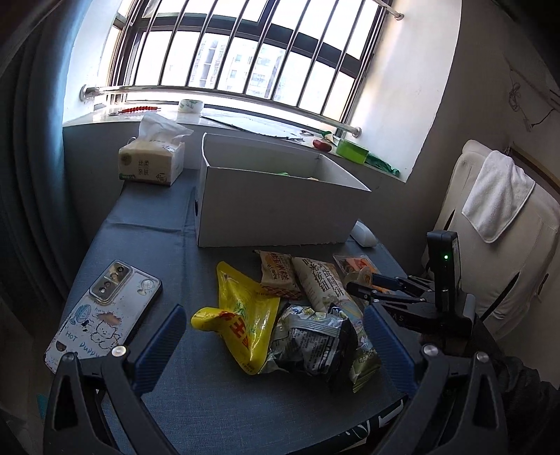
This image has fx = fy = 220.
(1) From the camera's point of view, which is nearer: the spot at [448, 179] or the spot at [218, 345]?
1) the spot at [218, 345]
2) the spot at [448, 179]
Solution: 1
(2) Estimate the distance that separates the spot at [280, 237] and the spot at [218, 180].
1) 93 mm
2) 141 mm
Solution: 2
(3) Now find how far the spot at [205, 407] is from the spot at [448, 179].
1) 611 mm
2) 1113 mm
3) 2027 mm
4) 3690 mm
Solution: 2
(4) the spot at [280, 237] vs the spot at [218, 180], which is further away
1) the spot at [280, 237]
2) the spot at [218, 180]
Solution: 1
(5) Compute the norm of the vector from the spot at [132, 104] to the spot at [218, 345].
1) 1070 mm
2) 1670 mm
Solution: 1
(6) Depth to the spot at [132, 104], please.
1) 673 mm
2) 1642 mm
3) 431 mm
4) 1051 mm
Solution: 1
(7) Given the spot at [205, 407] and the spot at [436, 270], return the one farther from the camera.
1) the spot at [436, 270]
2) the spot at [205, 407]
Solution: 1
